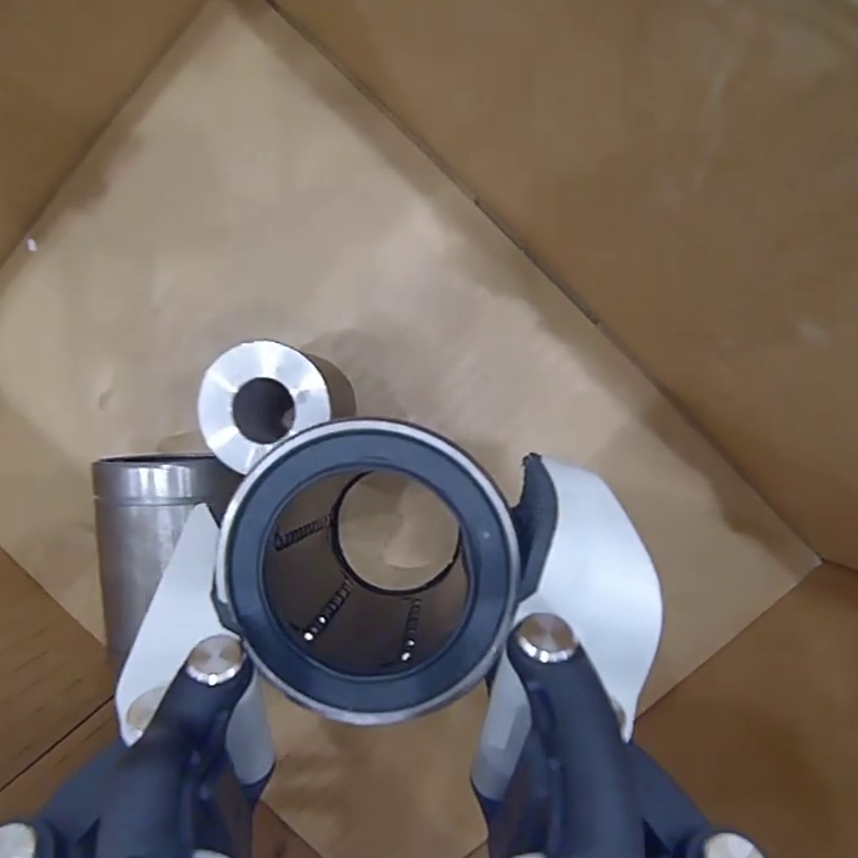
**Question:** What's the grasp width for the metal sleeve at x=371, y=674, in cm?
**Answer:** about 4.7cm

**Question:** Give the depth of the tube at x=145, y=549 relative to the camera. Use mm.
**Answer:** about 174mm

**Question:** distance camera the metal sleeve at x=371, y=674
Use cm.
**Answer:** about 9.5cm

